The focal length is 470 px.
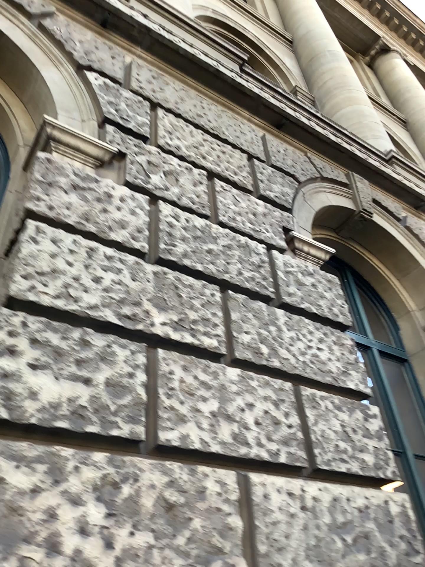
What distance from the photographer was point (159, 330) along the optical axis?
2.25 metres

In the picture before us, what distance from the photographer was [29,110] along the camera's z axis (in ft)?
10.2

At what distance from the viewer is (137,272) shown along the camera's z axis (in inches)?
93.8

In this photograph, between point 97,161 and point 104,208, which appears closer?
point 104,208

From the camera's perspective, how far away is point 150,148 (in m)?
3.12

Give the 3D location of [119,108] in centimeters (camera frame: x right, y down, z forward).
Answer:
(-62, -114, 318)

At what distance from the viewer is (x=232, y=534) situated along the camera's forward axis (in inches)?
73.8

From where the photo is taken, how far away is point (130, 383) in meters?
2.00

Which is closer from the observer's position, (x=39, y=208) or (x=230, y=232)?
(x=39, y=208)

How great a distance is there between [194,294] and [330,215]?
2608 millimetres

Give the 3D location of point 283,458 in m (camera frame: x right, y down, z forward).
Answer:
(0.34, 0.86, 2.25)

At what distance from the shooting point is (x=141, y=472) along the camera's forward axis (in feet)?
5.89

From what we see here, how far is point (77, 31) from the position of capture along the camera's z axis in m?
3.42

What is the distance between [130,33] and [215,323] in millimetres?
2648

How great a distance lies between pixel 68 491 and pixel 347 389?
1.79 meters

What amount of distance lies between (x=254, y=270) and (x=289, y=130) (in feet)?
7.70

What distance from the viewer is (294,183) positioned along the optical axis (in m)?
4.11

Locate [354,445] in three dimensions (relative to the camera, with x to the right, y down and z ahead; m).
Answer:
(0.78, 0.92, 2.58)

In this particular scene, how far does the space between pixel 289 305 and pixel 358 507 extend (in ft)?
3.89

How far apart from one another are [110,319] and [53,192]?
736 millimetres

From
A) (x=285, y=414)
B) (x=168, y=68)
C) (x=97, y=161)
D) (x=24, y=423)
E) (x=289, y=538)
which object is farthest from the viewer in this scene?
(x=168, y=68)

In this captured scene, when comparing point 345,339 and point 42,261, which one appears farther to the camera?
point 345,339

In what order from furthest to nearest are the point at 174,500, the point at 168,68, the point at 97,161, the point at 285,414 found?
the point at 168,68, the point at 97,161, the point at 285,414, the point at 174,500
